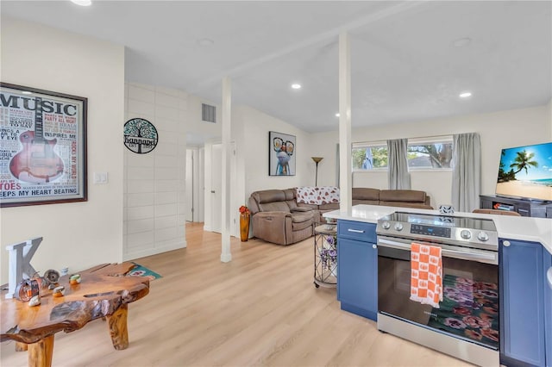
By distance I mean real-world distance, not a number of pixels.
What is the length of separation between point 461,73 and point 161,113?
431 cm

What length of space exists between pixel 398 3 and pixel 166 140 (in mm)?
3579

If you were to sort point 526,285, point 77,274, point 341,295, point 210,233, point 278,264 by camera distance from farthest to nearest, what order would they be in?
point 210,233, point 278,264, point 341,295, point 77,274, point 526,285

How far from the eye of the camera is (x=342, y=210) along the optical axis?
2.63m

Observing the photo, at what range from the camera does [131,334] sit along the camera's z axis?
6.64 ft

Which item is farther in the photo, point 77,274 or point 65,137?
point 65,137

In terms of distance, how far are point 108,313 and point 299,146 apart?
18.6ft

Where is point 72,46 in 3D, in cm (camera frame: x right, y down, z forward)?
(-193, -131, 246)

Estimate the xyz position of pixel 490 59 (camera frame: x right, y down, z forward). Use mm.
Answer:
(2460, -1420, 2980)

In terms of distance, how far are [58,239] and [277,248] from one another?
2.94 metres

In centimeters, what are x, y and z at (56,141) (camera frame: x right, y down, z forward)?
(-200, -38, 237)

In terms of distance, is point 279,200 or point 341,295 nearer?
point 341,295

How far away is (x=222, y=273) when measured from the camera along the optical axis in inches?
129

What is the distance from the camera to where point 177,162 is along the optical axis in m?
4.38

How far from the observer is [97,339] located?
197 cm

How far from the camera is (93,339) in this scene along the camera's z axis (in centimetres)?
197

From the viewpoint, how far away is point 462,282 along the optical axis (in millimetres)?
1729

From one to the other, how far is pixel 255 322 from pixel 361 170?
4.96m

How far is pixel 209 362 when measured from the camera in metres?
1.73

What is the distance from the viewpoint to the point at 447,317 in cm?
179

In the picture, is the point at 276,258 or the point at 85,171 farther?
the point at 276,258

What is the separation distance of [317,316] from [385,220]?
1.04 m

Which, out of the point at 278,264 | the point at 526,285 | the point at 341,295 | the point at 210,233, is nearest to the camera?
the point at 526,285
